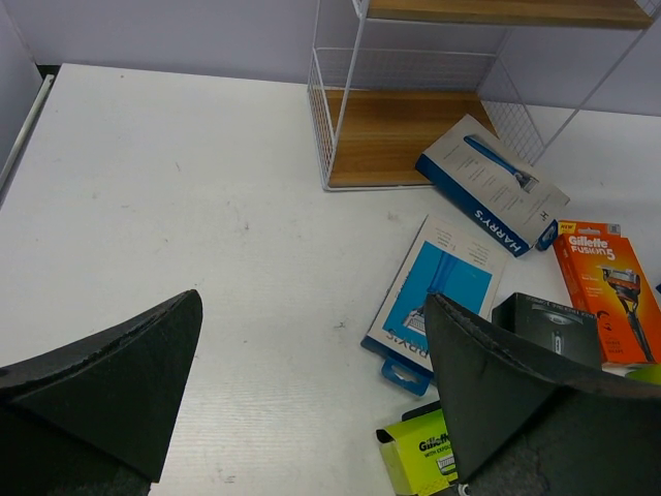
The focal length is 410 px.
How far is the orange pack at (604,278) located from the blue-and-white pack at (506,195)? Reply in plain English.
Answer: That's roughly 0.161 meters.
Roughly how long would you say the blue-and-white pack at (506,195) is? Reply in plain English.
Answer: Roughly 0.209 meters.
